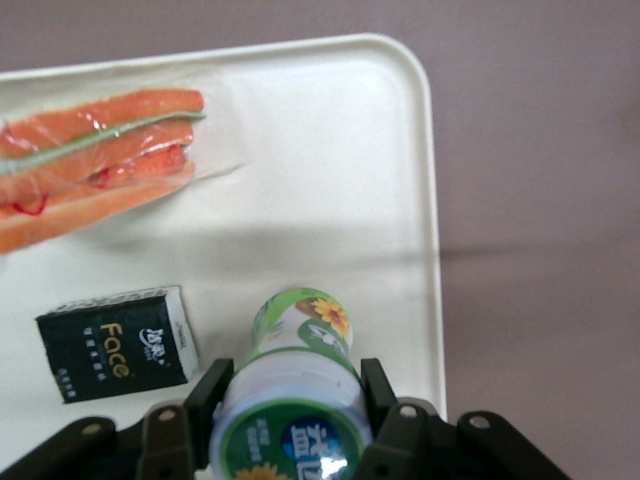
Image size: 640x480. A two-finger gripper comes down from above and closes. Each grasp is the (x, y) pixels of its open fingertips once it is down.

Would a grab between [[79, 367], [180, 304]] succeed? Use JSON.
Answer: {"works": false, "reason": "too_narrow"}

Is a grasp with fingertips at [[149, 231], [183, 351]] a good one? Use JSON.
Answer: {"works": false, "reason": "finger_hits_object"}

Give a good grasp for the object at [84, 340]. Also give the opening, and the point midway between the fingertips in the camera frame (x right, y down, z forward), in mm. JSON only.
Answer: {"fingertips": [[106, 275], [121, 397]], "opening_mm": 79, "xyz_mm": [-126, 59, 229]}

